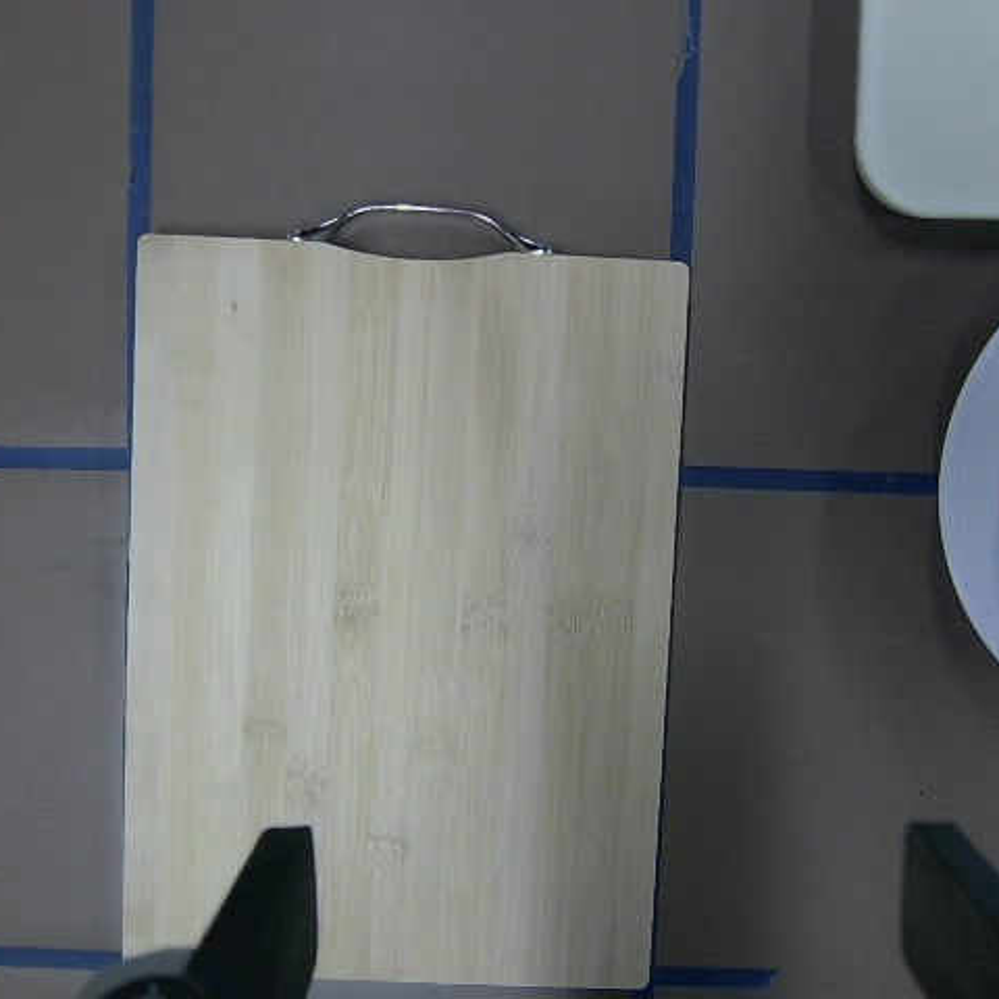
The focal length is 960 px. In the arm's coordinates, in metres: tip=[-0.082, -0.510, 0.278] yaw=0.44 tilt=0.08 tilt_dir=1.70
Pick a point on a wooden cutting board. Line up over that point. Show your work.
Wooden cutting board: at (406, 463)
Where the gripper would land: (543, 610)
Offset right in the picture ≈ -0.060 m
Offset up in the picture ≈ 0.068 m
Picture right, in the arm's axes = (cos(yaw), sin(yaw)) = (cos(0.44), sin(0.44)) = (0.905, 0.426)
Picture up, in the arm's axes = (-sin(yaw), cos(yaw)) = (-0.426, 0.905)
Move = offset right × picture right + offset up × picture up = -0.060 × (0.905, 0.426) + 0.068 × (-0.426, 0.905) = (-0.083, 0.036) m
Goal = tip + move = (-0.082, -0.510) + (-0.083, 0.036) = (-0.165, -0.474) m
Length of the move = √((-0.083)² + 0.036²) = 0.090 m
Lined up before moving (within 0.02 m)? 0.090 ≥ 0.02, so no
